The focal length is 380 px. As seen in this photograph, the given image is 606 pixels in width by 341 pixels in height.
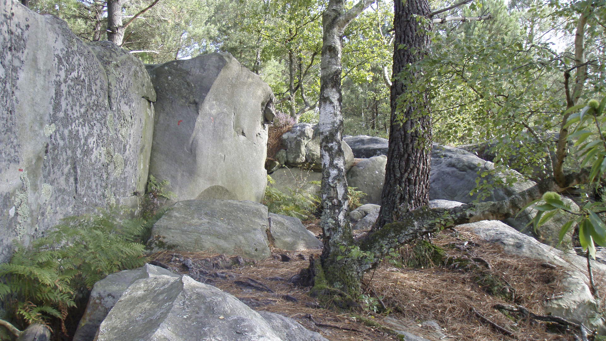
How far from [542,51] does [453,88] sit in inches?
26.7

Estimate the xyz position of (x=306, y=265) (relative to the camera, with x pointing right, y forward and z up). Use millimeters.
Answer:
(40, 4559, -1136)

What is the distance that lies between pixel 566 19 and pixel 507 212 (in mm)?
1647

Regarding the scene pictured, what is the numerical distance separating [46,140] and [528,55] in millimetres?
4012

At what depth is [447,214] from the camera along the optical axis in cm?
349

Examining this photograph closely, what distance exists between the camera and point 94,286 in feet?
9.07

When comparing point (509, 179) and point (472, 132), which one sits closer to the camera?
point (509, 179)

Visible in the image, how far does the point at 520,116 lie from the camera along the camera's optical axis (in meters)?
2.82

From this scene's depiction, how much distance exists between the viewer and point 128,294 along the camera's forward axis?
2.26 metres

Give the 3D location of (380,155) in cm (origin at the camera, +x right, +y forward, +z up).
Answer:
(208, 1027, 40)

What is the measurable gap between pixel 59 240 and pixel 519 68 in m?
3.61

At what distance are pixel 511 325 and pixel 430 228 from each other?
1226 mm

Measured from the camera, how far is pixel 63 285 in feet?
8.81

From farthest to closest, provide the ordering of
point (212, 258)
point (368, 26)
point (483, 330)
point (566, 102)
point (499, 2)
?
1. point (368, 26)
2. point (499, 2)
3. point (212, 258)
4. point (483, 330)
5. point (566, 102)

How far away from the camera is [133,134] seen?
5211mm

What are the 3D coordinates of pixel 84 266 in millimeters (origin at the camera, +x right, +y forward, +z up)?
(-1714, 2994, -748)

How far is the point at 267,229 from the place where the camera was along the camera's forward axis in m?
5.55

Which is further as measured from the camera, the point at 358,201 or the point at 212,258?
the point at 358,201

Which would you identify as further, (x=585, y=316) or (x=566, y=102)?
(x=585, y=316)

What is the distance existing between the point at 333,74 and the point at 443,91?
4.95ft

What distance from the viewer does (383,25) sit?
12.2 meters

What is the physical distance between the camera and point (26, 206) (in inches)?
120

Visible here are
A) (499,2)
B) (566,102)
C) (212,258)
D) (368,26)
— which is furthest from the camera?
(368,26)
